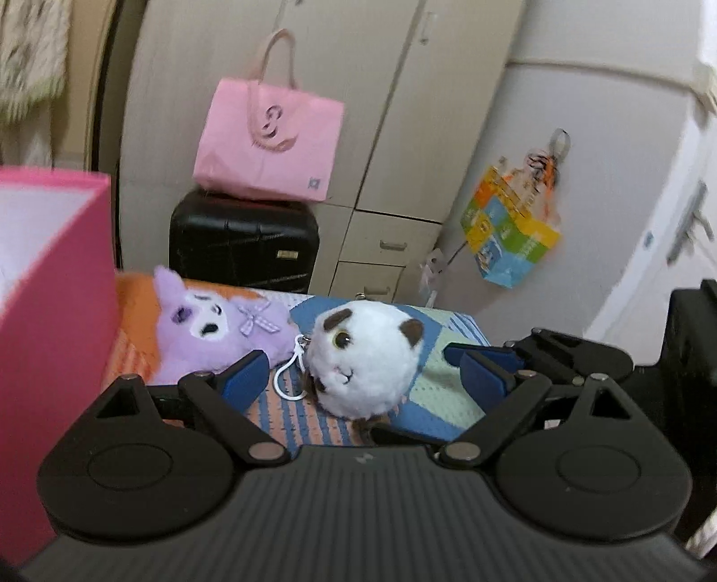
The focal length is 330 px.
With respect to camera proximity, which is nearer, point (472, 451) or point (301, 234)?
point (472, 451)

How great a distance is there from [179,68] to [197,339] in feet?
2.49

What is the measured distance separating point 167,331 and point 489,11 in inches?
43.72

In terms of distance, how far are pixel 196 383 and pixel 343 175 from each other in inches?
34.49

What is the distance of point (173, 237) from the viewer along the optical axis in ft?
2.08

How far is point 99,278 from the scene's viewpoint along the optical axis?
151 mm

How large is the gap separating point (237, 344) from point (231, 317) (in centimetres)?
2.0

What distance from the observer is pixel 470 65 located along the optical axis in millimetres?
810

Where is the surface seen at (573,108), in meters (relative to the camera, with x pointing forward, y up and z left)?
(0.639, 0.427, -0.532)

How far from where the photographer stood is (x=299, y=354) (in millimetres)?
218

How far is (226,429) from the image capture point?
2.57 inches

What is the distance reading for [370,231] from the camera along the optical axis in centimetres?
104.5

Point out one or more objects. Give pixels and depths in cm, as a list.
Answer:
- purple plush (210, 331): 18.1 cm

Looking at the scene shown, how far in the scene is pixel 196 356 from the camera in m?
0.17

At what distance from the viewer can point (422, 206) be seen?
1.05 m

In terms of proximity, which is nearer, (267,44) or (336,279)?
(267,44)

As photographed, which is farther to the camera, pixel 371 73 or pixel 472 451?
pixel 371 73

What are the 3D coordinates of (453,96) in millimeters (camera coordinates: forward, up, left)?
(858, 535, -269)
